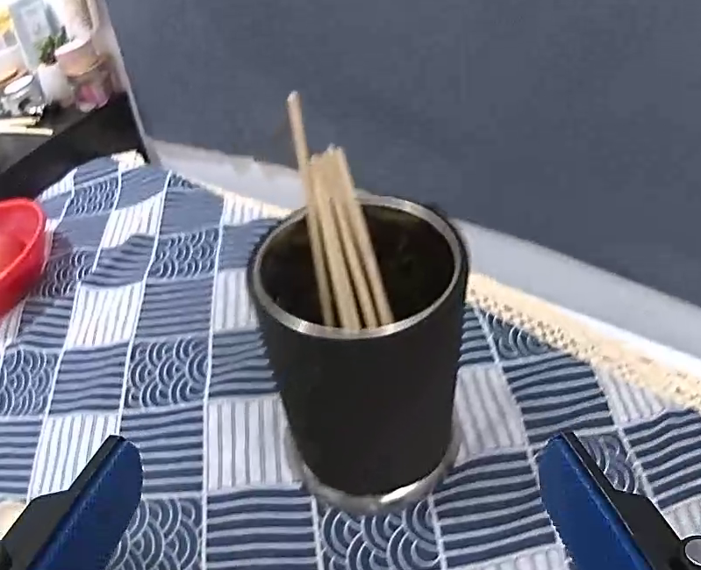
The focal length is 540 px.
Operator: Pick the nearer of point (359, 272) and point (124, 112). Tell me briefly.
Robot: Closer: point (359, 272)
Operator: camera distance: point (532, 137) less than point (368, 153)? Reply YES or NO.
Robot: YES
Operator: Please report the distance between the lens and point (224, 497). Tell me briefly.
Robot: Close to 33.7 centimetres.
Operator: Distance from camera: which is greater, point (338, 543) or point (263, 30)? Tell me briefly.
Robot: Point (263, 30), I'd say.
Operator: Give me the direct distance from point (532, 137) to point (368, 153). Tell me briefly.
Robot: Just about 17.8 centimetres.
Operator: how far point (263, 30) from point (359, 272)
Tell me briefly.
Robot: Roughly 33.9 centimetres.
